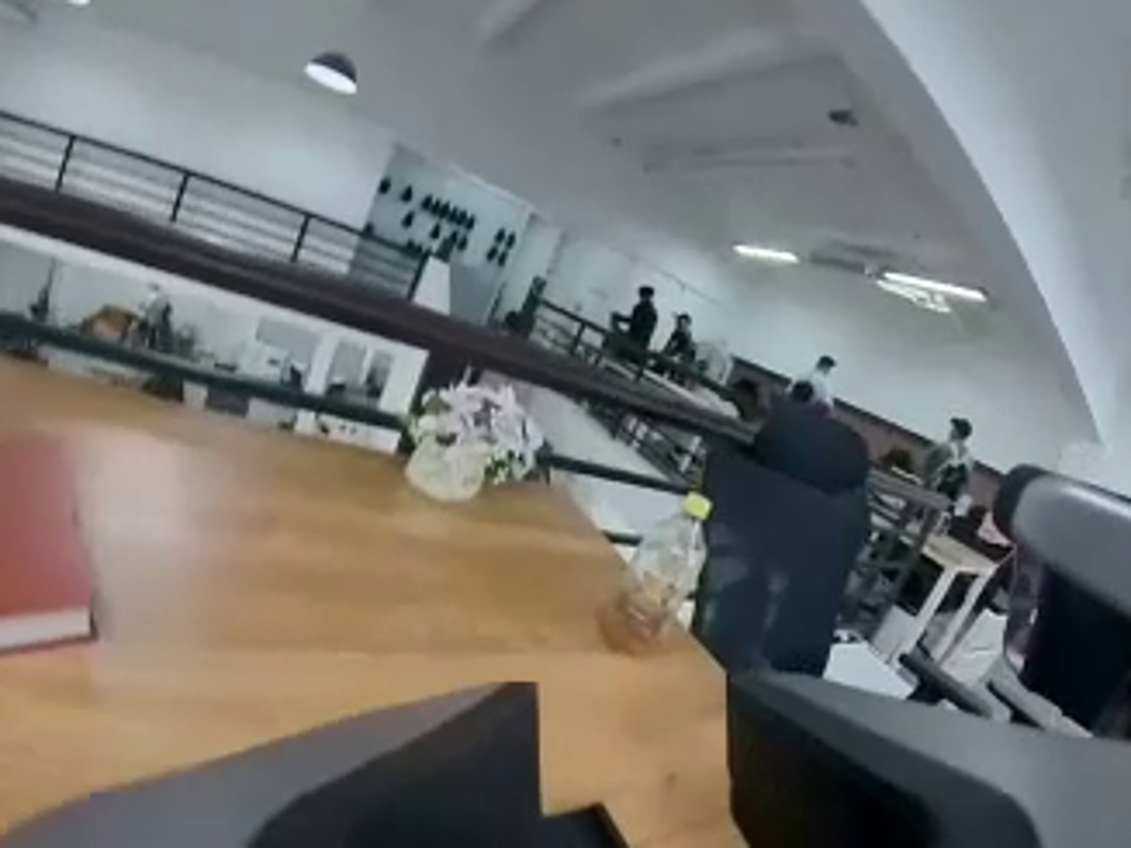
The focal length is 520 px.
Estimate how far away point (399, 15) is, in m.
4.58
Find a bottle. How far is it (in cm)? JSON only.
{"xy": [641, 617], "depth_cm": 59.1}
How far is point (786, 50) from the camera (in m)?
3.19
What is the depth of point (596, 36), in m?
4.38
